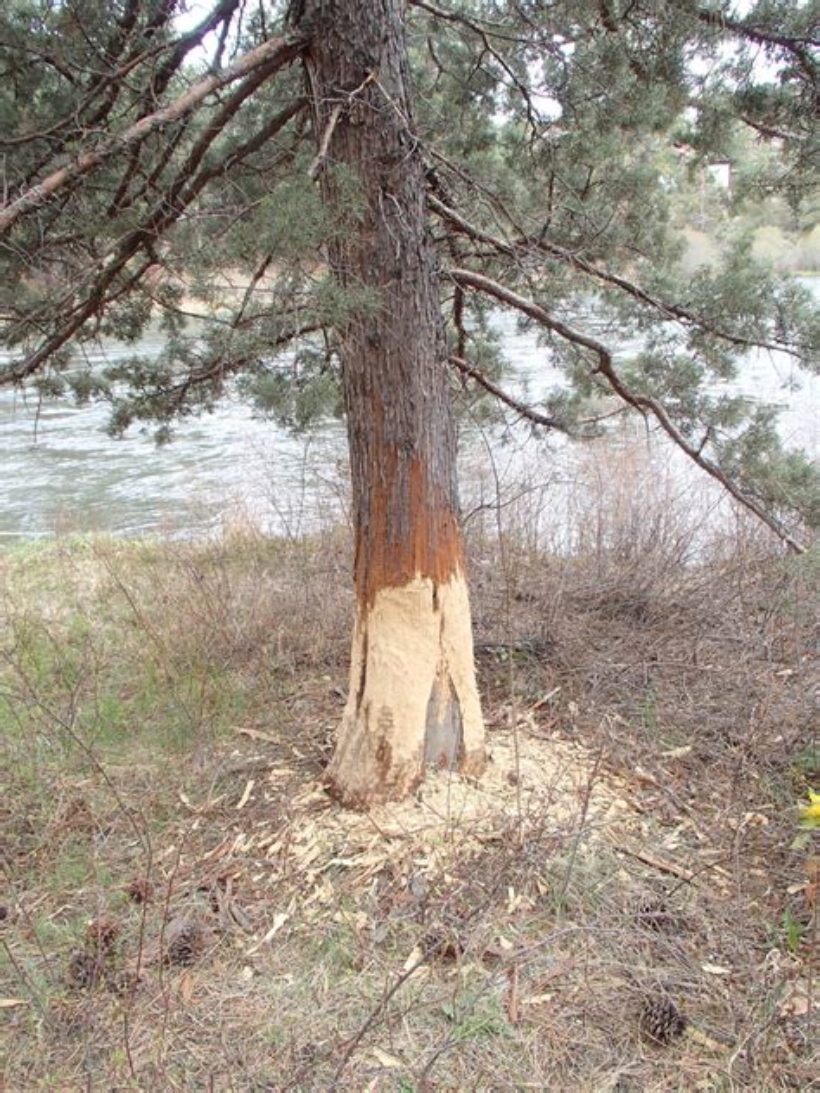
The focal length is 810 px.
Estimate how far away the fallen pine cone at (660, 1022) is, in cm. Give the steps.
Edges: (660, 994), (660, 1045)
Physical size ≈ 12.9 cm
Size in the image = 1045 - 994 = 51 px
Depth = focal length · physical size / size in the image = 810 · 12.9 / 51 = 204.9 cm
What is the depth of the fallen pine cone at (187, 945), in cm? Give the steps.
Edges: (184, 918), (184, 966)
Physical size ≈ 14.4 cm
Size in the image = 966 - 918 = 48 px
Depth = focal length · physical size / size in the image = 810 · 14.4 / 48 = 243.0 cm
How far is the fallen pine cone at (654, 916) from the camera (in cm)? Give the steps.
Edges: (637, 917), (675, 917)
Physical size ≈ 11.6 cm
Size in the image = 675 - 637 = 38 px
Depth = focal length · physical size / size in the image = 810 · 11.6 / 38 = 247.3 cm
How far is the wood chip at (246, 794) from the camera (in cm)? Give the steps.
Edges: (252, 779), (238, 810)
Physical size ≈ 13.1 cm
Size in the image = √((252 - 238)² + (810 - 779)²) = 34 px
Depth = focal length · physical size / size in the image = 810 · 13.1 / 34 = 312.1 cm
